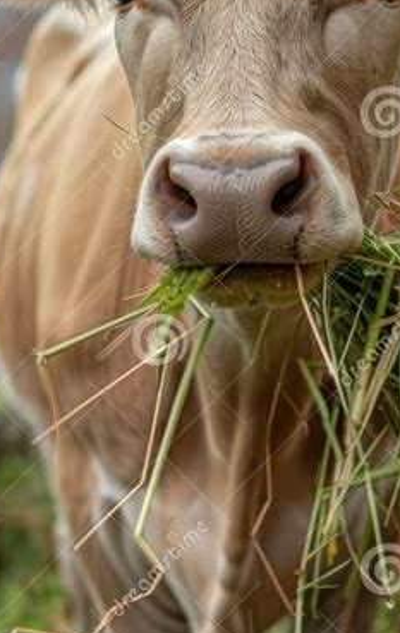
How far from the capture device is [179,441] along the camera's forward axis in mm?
2811

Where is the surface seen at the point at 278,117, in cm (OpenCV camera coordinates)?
(12, -31, 205)

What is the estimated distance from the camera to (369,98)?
2372 mm

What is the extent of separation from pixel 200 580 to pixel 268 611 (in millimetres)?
169

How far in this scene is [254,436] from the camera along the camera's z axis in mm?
2668

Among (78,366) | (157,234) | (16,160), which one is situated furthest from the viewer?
(16,160)

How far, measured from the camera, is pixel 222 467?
2769mm

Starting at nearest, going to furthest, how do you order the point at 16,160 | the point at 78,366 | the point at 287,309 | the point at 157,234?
the point at 157,234 < the point at 287,309 < the point at 78,366 < the point at 16,160

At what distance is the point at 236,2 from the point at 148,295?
515mm

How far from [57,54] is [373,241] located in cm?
294

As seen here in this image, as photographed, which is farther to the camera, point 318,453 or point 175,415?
point 318,453

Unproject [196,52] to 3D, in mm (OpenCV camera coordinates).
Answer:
(-6, -451, 2215)

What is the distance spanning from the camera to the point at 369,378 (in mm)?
2352

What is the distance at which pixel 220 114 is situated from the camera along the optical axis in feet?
6.62

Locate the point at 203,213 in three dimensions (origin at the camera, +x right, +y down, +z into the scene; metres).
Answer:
(0.01, -0.15, 1.93)

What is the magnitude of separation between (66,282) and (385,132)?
3.28ft

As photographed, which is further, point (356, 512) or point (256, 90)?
point (356, 512)

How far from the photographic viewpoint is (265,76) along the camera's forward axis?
2104mm

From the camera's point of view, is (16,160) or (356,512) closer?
(356,512)

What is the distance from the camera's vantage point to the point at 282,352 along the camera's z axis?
8.47 feet

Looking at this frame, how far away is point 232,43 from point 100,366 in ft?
3.27

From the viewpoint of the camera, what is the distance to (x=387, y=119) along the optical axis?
2.48 meters

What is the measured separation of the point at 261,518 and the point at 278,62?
0.94 m
